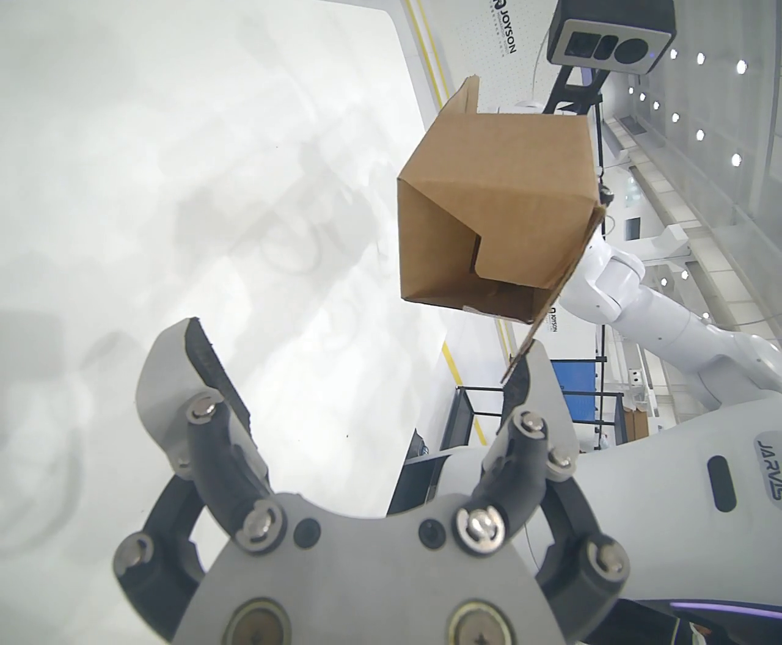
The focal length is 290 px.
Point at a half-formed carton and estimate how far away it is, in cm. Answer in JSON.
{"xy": [494, 207], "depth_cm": 11.7}
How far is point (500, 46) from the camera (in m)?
2.159
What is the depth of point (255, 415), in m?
0.248
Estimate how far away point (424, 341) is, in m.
0.567
